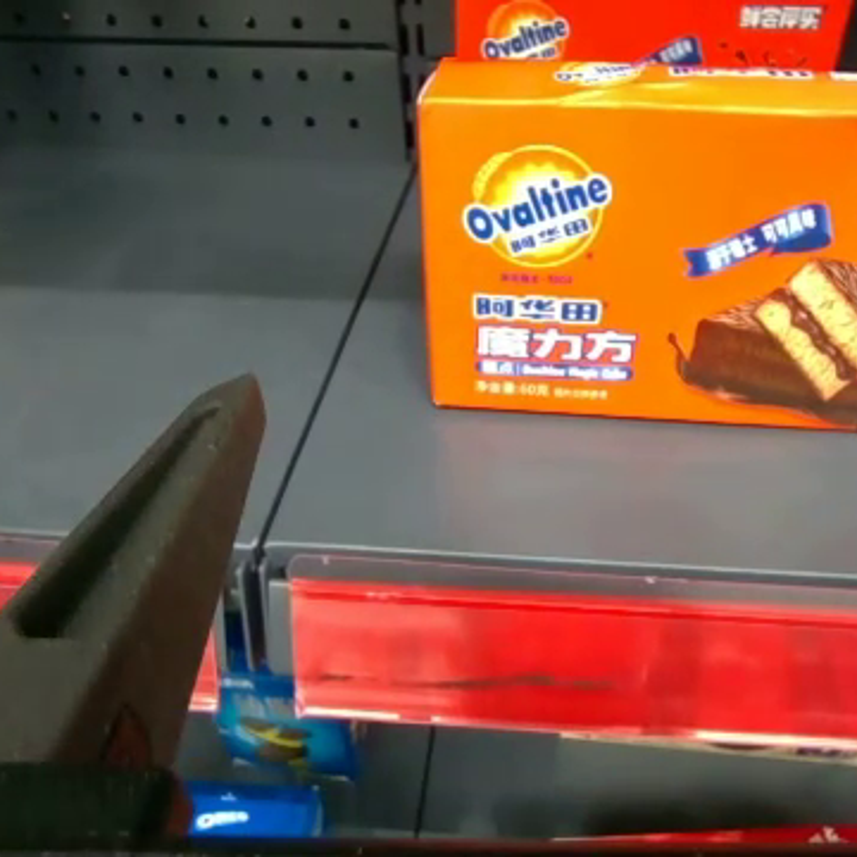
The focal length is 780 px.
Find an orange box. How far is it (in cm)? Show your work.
Position in the image: (755, 239)
Endpoints: (757, 425), (770, 70)
Apparent span = √((770 − 757)² + (425 − 70)²) = 355 px
Real span ≈ 11.2 cm
Depth = focal length × real span / apparent span = 780 × 11.2 / 355 = 24.6 cm
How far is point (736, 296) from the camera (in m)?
0.246
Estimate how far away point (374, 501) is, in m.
0.240
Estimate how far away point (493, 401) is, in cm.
27.4
